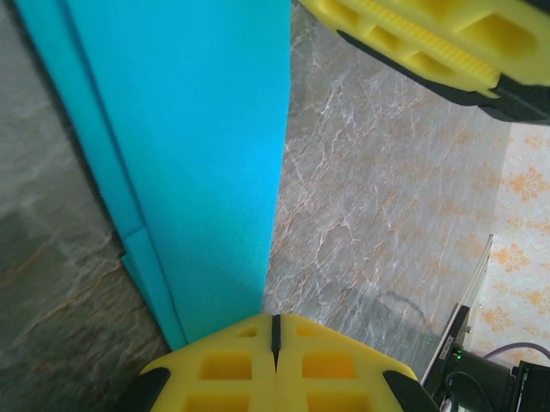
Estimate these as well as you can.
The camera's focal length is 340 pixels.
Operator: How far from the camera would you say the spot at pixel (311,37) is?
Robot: I'd say 8.7 cm.
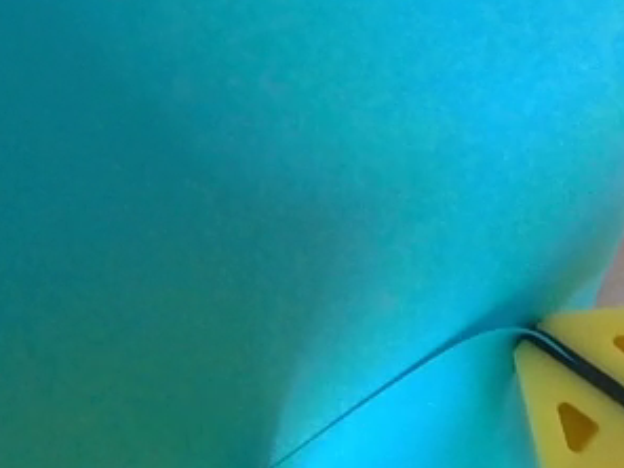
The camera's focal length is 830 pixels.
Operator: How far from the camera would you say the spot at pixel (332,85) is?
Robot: I'd say 6.6 cm.
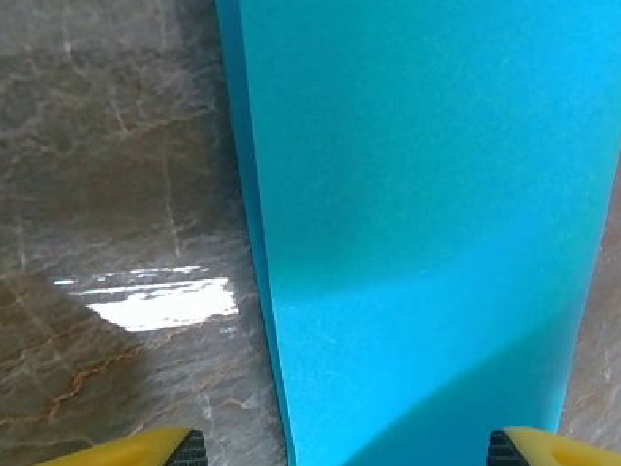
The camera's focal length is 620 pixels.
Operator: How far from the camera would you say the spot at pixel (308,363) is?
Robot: I'd say 10.9 cm.
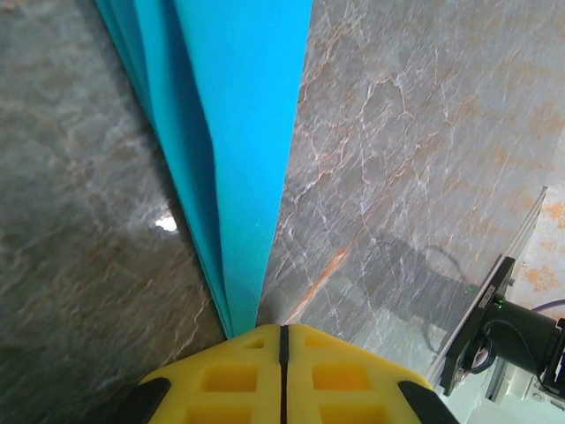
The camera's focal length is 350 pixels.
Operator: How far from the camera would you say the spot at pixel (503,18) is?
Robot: I'd say 15.7 cm.
